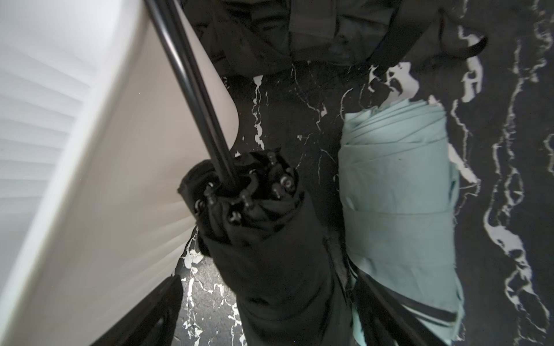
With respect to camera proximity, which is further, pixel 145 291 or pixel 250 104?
pixel 250 104

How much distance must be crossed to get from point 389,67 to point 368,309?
0.566 ft

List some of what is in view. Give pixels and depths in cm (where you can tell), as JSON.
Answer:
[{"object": "black umbrella", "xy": [270, 239]}, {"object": "mint umbrella", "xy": [398, 209], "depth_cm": 11.6}]

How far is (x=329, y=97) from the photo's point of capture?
0.567ft

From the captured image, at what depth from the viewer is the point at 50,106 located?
6.19 inches

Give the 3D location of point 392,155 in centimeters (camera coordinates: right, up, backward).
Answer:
(7.4, 1.1, -11.5)

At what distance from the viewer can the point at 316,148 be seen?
6.81 inches

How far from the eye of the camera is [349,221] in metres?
0.137

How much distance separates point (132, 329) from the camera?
0.061 meters

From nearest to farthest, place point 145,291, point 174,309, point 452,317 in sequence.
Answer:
point 174,309, point 452,317, point 145,291

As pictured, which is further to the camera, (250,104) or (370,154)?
(250,104)

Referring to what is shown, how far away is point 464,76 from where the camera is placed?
6.16 inches

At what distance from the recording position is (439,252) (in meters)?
0.113

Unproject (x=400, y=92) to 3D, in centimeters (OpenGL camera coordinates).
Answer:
(11.2, 6.5, -16.4)

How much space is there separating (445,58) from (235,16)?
0.171 meters

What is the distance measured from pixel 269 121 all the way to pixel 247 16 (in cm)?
7.5

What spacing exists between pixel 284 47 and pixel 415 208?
134mm

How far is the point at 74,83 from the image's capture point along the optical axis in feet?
0.533
